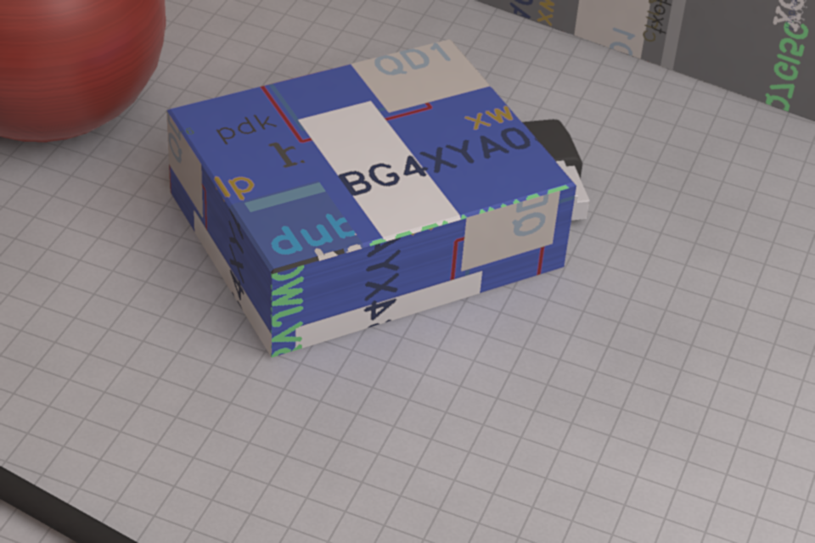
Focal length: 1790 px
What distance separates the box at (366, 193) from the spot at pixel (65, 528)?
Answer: The distance of the box at (366, 193) from the spot at pixel (65, 528) is about 11.1cm.
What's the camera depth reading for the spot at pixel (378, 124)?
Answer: The spot at pixel (378, 124) is at a depth of 46.2cm.
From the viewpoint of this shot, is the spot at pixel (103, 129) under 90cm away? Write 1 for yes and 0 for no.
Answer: 1
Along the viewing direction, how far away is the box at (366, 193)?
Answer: Along the camera's viewing axis, the box at (366, 193) is 44.1cm out.
